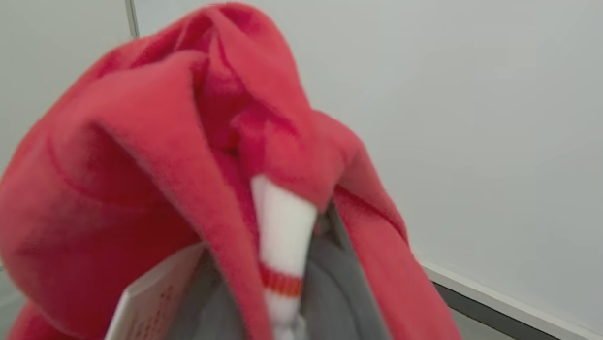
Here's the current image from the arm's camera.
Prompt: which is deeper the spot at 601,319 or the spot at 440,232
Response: the spot at 440,232

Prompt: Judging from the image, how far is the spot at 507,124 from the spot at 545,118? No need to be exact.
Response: 5 cm

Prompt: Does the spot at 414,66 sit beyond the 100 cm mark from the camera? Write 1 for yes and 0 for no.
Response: 0

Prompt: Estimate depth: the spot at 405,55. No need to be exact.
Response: 69 cm

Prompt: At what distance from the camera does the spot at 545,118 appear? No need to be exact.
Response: 60 cm

